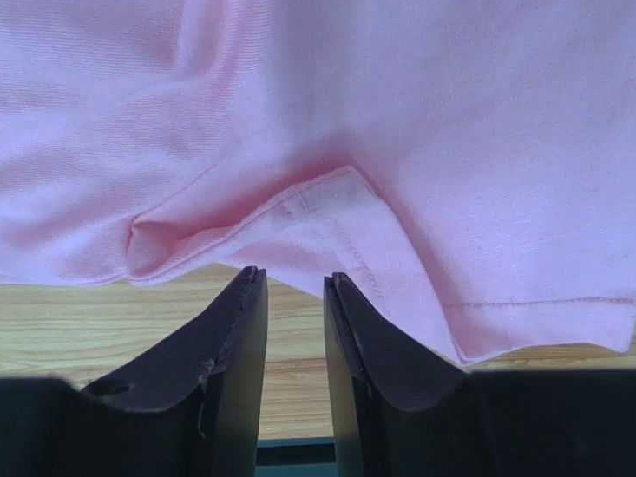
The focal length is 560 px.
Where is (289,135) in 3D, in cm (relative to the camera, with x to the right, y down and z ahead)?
(-0.9, -3.0, 16.2)

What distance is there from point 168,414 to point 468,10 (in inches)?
4.97

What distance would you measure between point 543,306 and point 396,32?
127 millimetres

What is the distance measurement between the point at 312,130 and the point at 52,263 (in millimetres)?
105

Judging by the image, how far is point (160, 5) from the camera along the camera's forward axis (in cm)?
13.4

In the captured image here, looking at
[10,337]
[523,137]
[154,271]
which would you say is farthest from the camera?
[10,337]

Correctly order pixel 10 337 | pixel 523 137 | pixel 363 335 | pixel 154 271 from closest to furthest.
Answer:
pixel 363 335, pixel 523 137, pixel 154 271, pixel 10 337

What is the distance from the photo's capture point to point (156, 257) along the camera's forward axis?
0.613ft

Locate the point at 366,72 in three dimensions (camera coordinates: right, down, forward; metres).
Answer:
(0.013, -0.045, 0.149)

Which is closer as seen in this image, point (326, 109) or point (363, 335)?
point (363, 335)

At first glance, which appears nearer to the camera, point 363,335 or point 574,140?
point 363,335

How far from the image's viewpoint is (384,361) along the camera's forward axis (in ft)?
0.29

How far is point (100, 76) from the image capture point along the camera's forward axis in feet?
0.48

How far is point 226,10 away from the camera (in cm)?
13.6

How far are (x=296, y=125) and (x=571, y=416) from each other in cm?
13.5

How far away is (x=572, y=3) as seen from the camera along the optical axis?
13.9 cm

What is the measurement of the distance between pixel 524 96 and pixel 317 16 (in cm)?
6.2

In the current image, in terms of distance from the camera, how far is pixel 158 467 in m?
0.05

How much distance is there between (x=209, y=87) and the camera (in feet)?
0.49

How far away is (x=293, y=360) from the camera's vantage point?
0.780 ft

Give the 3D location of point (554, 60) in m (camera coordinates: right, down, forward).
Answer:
(0.063, -0.048, 0.149)

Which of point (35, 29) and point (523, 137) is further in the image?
point (523, 137)
